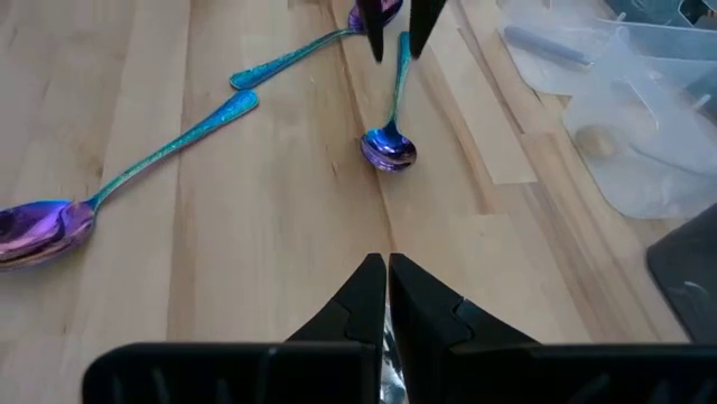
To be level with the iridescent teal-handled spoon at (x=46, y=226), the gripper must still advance 8.0cm.
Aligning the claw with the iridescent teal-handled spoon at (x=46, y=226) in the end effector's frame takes 17.6cm left and 2.3cm down.
